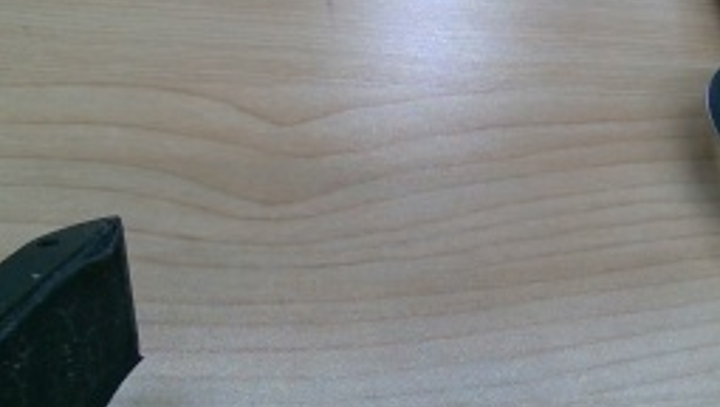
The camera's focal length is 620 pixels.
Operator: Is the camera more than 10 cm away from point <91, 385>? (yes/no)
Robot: no
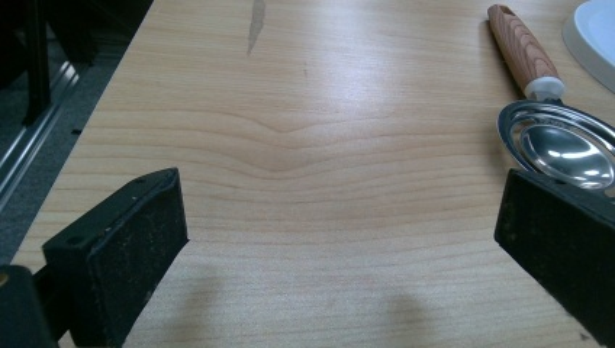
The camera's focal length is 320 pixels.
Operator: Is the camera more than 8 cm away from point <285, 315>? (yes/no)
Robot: yes
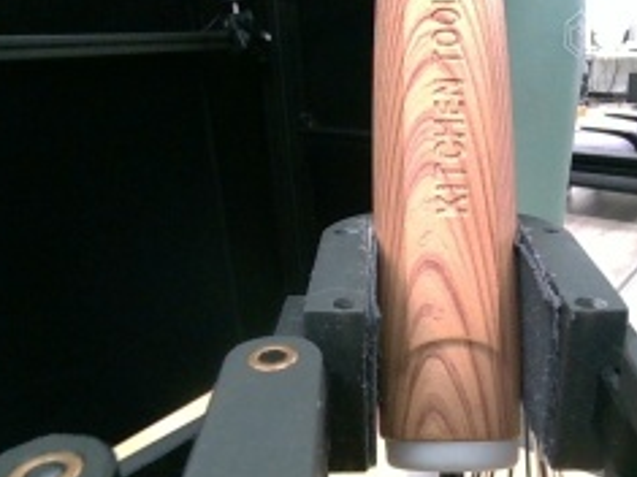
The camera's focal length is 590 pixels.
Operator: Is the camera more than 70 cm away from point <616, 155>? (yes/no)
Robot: yes
